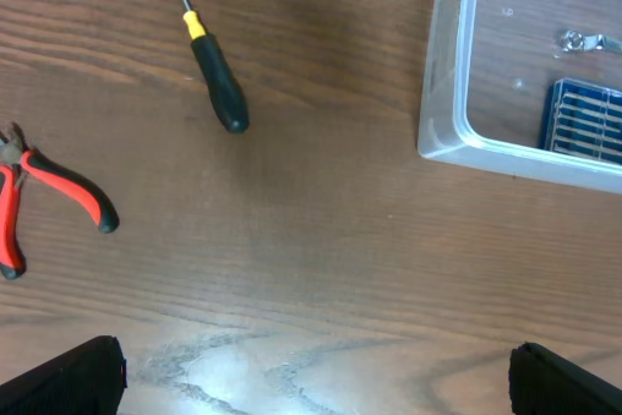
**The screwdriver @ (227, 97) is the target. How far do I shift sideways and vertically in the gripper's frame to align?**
Aligning the claw with the screwdriver @ (227, 97) in the tool frame takes 6.9 cm left and 2.5 cm up.

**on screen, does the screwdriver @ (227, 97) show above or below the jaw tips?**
In the frame, the screwdriver @ (227, 97) is above the jaw tips.

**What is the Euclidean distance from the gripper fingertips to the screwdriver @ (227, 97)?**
The straight-line distance between the gripper tips and the screwdriver @ (227, 97) is 25.2 cm.

